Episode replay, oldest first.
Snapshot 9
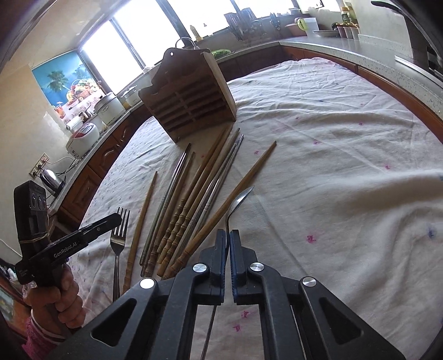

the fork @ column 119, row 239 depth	7.8 inches
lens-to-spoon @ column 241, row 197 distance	6.7 inches
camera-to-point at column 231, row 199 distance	6.8 inches
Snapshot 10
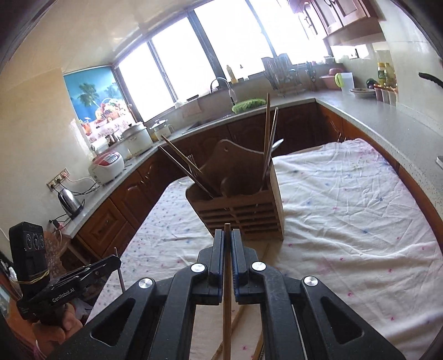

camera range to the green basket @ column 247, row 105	50.4 inches
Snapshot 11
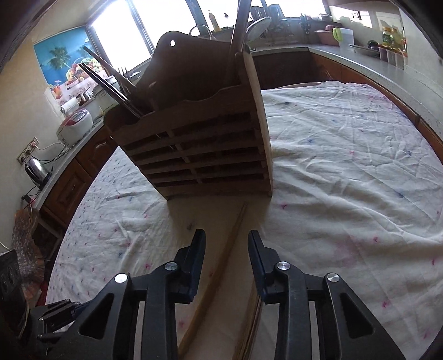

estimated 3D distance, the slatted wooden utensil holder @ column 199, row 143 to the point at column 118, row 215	7.4 inches
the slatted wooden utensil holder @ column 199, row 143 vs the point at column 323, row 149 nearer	the slatted wooden utensil holder @ column 199, row 143
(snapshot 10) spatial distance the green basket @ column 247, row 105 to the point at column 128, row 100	70.4 inches
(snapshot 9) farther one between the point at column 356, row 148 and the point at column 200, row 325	the point at column 356, row 148
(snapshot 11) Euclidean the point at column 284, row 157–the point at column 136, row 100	7.2 inches
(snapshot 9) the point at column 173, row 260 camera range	6.0 inches
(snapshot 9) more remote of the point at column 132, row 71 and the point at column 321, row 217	the point at column 132, row 71
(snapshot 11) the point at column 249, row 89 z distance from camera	3.6 inches
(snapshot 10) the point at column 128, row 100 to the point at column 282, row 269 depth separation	65.7 inches
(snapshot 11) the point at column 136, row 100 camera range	5.7 inches
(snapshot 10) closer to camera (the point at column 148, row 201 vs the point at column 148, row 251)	the point at column 148, row 251
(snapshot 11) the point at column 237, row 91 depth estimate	3.7 inches
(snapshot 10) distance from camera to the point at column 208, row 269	3.1 inches
